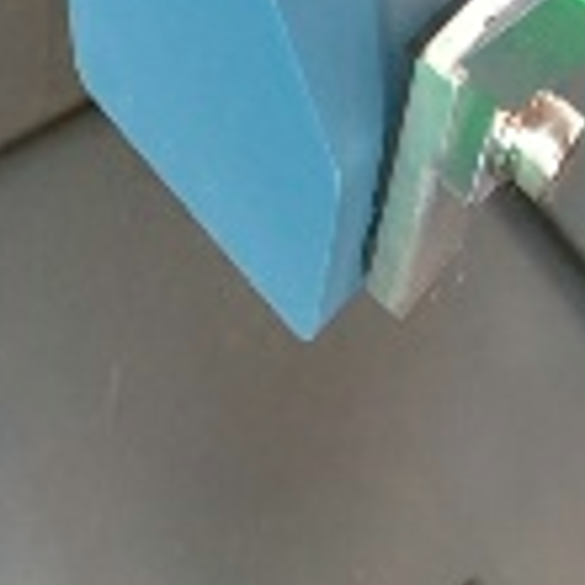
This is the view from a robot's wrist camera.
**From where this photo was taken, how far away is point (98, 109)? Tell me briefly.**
Looking through the camera, point (98, 109) is about 13.7 inches away.

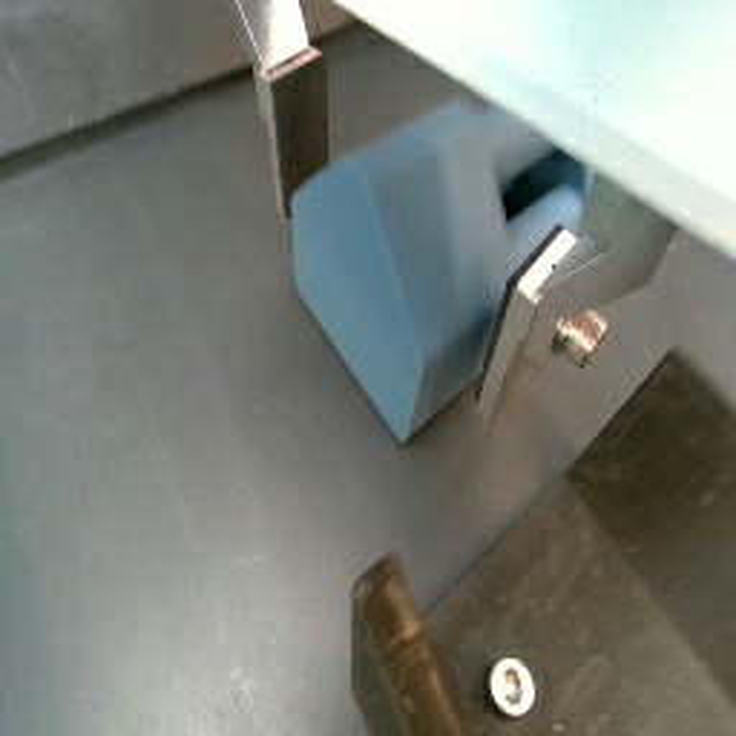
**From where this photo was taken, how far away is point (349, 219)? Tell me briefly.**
Looking through the camera, point (349, 219) is about 4.7 inches away.

